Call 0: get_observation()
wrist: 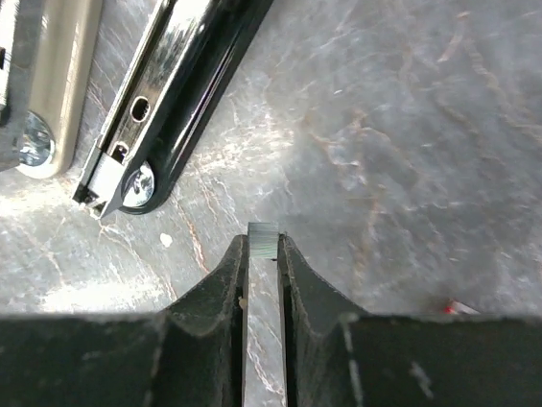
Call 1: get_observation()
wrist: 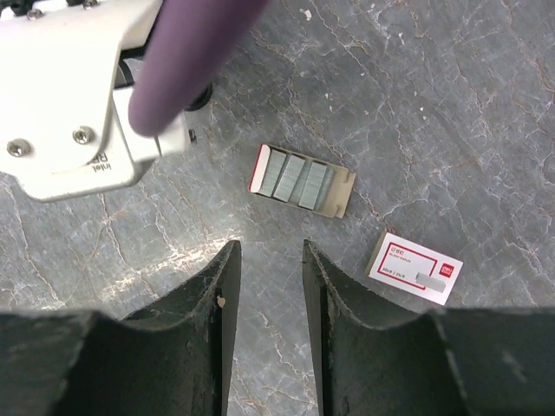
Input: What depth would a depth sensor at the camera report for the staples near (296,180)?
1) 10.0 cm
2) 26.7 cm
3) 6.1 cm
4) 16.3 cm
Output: 2
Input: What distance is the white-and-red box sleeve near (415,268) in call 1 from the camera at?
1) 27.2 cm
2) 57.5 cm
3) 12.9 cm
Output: 1
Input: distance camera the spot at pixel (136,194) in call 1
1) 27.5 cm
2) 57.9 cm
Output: 1
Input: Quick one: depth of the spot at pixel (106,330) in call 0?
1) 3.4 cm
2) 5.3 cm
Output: 1
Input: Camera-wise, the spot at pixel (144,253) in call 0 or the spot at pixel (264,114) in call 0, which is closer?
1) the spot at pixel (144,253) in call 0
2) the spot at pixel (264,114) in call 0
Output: 2
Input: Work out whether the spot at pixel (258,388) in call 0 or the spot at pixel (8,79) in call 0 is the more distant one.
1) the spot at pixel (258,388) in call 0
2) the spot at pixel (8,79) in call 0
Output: 1
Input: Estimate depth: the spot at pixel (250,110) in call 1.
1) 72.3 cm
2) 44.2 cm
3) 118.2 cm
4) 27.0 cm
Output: 4
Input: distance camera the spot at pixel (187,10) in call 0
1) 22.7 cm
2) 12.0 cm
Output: 2
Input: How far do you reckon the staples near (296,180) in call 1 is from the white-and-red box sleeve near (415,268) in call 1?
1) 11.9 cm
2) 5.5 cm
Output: 1
